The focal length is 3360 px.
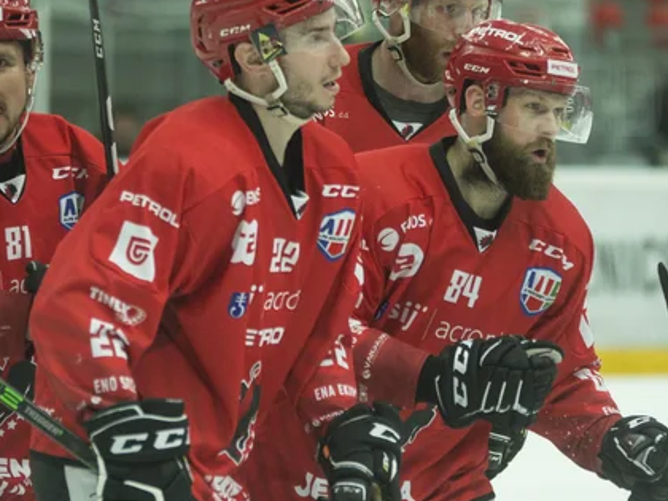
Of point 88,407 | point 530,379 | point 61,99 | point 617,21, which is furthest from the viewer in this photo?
point 617,21

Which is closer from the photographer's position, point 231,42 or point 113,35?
point 231,42

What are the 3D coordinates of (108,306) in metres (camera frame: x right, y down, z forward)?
(-0.31, 0.08, 4.59)

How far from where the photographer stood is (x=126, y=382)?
4.52 meters

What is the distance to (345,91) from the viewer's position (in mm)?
7519

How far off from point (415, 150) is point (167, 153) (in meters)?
1.60

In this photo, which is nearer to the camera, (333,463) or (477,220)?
(333,463)

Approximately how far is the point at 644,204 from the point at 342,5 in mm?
13928

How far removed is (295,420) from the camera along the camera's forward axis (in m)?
6.13

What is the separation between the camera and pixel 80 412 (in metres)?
4.59

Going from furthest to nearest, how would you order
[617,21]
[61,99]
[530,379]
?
[617,21]
[61,99]
[530,379]

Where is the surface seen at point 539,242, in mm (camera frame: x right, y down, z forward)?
(377, -15, 6163)

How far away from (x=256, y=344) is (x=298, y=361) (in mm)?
371

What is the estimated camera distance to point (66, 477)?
490 cm

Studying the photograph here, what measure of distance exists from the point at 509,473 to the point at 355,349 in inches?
281

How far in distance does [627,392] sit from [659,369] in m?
2.13

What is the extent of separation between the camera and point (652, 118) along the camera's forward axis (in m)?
19.2

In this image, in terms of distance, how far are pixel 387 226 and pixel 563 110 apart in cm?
41

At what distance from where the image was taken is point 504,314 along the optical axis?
6.17 m

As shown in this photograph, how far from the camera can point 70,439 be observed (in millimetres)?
4708

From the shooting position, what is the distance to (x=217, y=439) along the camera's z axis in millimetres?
5043

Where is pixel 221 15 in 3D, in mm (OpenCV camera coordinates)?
(-170, -357, 5098)

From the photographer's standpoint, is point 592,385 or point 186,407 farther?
point 592,385
